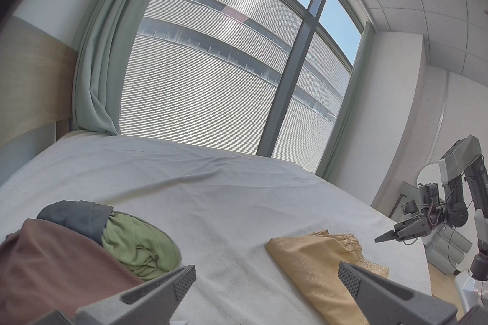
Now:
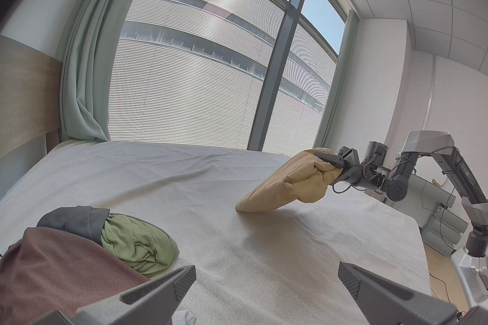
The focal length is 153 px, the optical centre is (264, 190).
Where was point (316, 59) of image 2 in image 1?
[330, 69]
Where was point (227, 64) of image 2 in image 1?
[242, 68]
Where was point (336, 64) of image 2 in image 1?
[350, 75]
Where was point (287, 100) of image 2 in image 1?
[299, 108]
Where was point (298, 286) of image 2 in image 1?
[300, 302]
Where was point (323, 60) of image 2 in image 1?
[337, 70]
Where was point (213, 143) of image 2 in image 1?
[222, 145]
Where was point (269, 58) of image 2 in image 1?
[284, 65]
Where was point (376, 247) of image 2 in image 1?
[381, 265]
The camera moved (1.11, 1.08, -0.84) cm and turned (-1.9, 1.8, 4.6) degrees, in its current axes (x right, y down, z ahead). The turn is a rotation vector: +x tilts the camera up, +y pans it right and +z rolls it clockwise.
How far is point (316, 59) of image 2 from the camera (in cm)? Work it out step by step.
Match in image 1: (330, 69)
Lens distortion: too large to triangulate
Depth ≈ 145.9 cm
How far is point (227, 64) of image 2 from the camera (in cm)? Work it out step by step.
Match in image 1: (242, 68)
Lens distortion: too large to triangulate
Depth ≈ 103.3 cm
